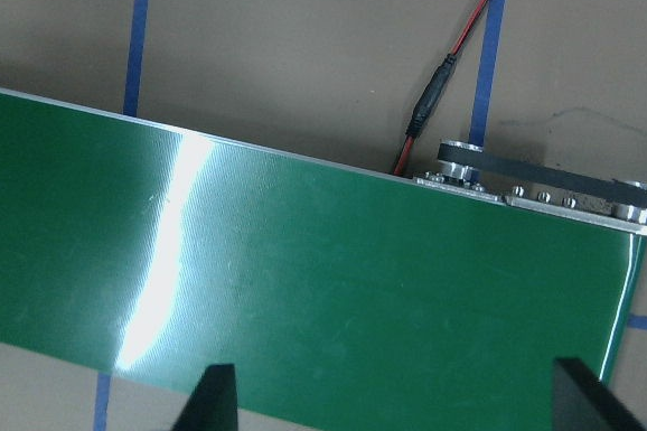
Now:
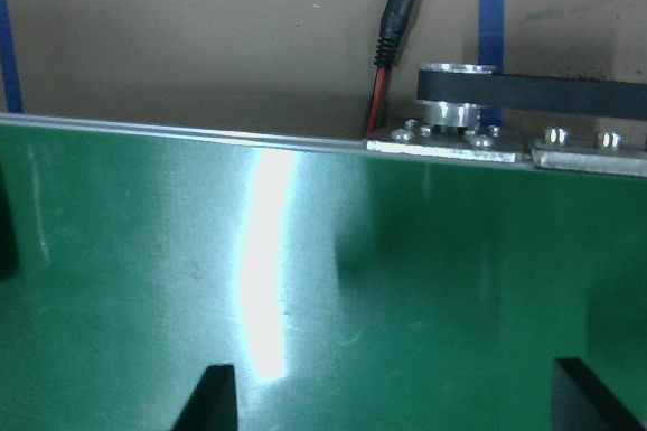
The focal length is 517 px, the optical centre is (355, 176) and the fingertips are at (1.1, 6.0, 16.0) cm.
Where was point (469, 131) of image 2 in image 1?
[466, 182]
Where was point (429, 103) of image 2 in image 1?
[445, 162]
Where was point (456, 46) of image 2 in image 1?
[456, 131]
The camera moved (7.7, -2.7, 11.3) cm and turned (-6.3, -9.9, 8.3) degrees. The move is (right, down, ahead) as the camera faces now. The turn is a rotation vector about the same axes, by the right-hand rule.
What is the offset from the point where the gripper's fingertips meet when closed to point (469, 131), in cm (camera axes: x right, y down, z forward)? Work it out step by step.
Same point in image 1: (466, 182)
Lens distortion: small
Corrected for the turn = (466, 182) rotated by (6.3, 9.9, -8.3) degrees = (560, 100)
Shift in x = 560 − 469 = 91 px
Pixels from centre = 560 − 355 = 205 px
Depth = (focal length × move right − pixels from centre × move ahead) / shift = (517 × 7.7 − 205 × 11.3) / 91 = (3980.9 − 2316.5) / 91 = 1664.4 / 91 = 18.3 cm
Right of the camera = (x − centre x) × depth / focal length = (469 − 355) × 18.3 / 517 = 4.0 cm
Down from the camera = (y − centre y) × depth / focal length = (131 − 176) × 18.3 / 517 = -1.6 cm
Offset = (right, down, depth) − fingertips = (4.0, -1.6, 18.3) − (1.1, 6.0, 16.0) = (2.9, -7.6, 2.3) cm
Would closing now pinch that exact spot? no
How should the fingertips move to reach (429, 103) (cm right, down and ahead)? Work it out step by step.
Same point in image 1: (445, 162)
Lens distortion: small
Corrected for the turn = (445, 162) rotated by (6.3, 9.9, -8.3) degrees = (535, 82)
Shift in x = 535 − 429 = 106 px
Pixels from centre = 535 − 355 = 180 px
Depth = (focal length × move right − pixels from centre × move ahead) / shift = (517 × 7.7 − 180 × 11.3) / 106 = (3980.9 − 2034) / 106 = 1946.9 / 106 = 18.4 cm
Right of the camera = (x − centre x) × depth / focal length = (429 − 355) × 18.4 / 517 = 2.6 cm
Down from the camera = (y − centre y) × depth / focal length = (103 − 176) × 18.4 / 517 = -2.6 cm
Offset = (right, down, depth) − fingertips = (2.6, -2.6, 18.4) − (1.1, 6.0, 16.0) = (1.5, -8.6, 2.4) cm
Would closing now pinch that exact spot? no
